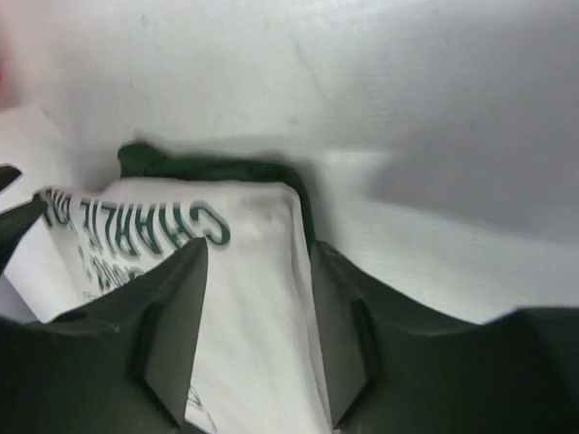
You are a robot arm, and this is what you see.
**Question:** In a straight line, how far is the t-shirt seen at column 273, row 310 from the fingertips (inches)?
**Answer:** The t-shirt seen at column 273, row 310 is 1.8 inches away.

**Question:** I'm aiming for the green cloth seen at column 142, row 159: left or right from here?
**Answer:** Should be left.

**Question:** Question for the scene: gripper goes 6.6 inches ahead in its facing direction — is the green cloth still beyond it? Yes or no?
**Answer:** No

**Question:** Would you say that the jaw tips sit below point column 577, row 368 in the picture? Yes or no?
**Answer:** No.

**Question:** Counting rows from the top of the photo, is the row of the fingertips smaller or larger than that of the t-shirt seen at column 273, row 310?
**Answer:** The row number is smaller for the fingertips.

